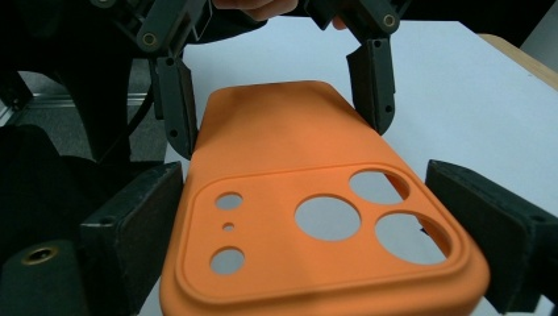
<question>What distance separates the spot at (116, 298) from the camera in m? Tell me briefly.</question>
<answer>Estimated at 0.062 metres.</answer>
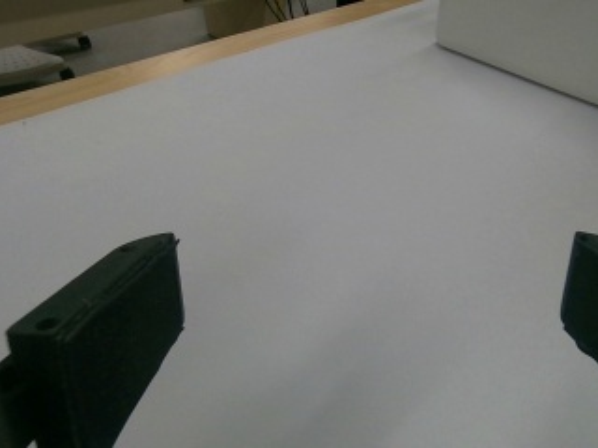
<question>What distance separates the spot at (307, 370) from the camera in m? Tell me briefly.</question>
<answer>Estimated at 0.174 metres.</answer>
